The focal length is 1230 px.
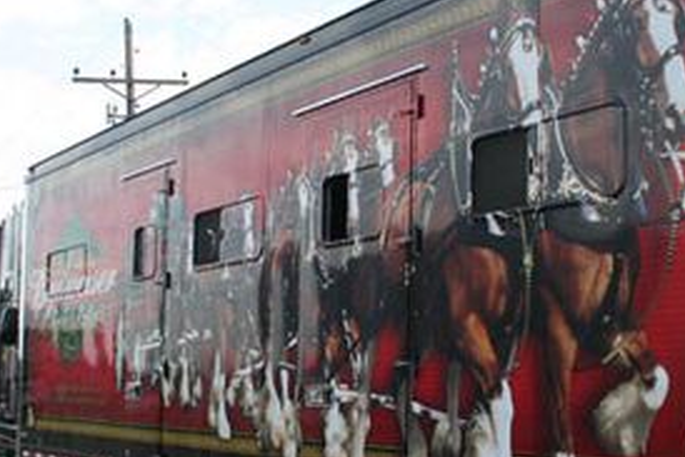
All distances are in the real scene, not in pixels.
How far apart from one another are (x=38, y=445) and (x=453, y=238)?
279 inches

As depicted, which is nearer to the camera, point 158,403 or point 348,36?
point 348,36

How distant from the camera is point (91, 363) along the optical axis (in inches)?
428

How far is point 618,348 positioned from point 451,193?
58.4 inches

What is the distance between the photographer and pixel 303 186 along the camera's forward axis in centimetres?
777

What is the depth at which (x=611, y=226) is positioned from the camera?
5.38 meters

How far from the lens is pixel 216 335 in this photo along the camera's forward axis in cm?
867

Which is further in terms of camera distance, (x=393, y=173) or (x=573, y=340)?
(x=393, y=173)

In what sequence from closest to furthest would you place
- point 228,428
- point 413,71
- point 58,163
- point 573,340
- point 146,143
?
point 573,340 → point 413,71 → point 228,428 → point 146,143 → point 58,163

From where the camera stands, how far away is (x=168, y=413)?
30.5ft

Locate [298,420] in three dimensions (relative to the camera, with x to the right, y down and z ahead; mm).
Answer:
(-269, 1187, 7513)

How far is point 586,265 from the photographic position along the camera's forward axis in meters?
5.50

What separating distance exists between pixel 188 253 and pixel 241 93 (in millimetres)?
1303

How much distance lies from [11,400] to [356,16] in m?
11.5

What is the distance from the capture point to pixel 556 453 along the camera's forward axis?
554cm

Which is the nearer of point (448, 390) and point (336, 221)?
point (448, 390)

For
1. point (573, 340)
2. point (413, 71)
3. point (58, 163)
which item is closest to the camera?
point (573, 340)

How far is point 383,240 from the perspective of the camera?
6897 mm

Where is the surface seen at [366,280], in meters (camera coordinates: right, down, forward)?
(0.14, 0.30, 7.01)

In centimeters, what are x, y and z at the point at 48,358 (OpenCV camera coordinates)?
(-286, 127, 1198)

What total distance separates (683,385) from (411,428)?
1.91 m

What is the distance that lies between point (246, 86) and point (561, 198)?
355cm

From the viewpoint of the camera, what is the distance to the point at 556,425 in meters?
5.55
